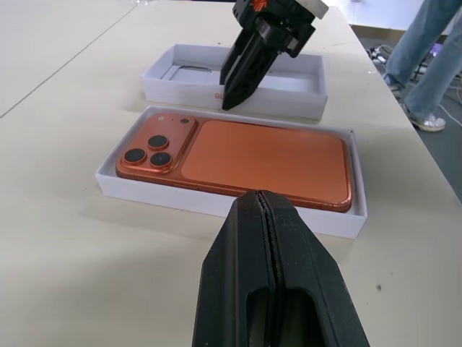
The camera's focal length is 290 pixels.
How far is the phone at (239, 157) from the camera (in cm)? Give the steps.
True size ≈ 14.4 cm
Edge pixels: (132, 141), (349, 175)
Apparent size = √((349 - 132)² + (175 - 141)²) = 220 px
Distance from the camera = focal length × true size / apparent size = 290 × 14.4 / 220 = 19.0 cm
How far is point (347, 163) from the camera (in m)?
0.186
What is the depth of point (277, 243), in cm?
6.6
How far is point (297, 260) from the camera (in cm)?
6.2
